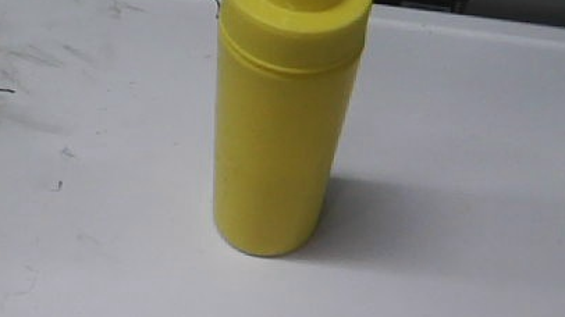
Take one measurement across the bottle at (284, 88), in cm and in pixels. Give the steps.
Real span ≈ 5.7 cm
Endpoints: (218, 86), (350, 91)
Span in pixels = √((350 − 218)² + (91 − 86)²) = 132 px
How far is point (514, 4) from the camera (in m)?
0.517
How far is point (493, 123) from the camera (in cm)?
46.5
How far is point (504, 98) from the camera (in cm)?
47.9
